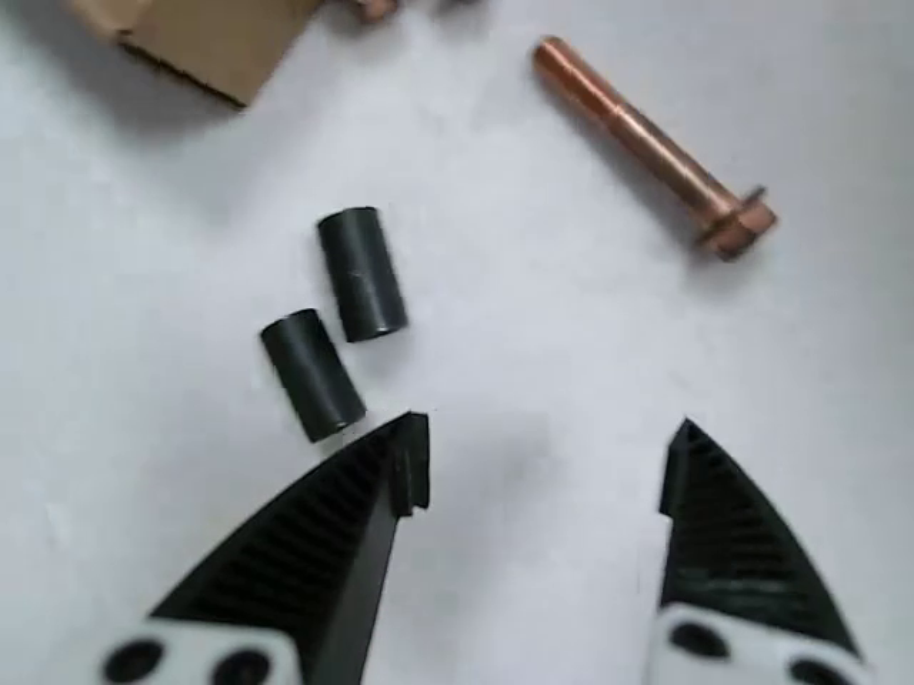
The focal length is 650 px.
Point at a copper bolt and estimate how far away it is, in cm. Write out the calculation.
Location: (650, 144)
Opposite edges: (538, 74), (760, 237)
Apparent size = √((760 − 538)² + (237 − 74)²) = 275 px
True size ≈ 6.5 cm
Distance = focal length × true size ÷ apparent size = 650 × 6.5 ÷ 275 = 15.4 cm
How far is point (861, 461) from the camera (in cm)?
15.3
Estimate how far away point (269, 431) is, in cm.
18.7
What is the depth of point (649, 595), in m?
0.168
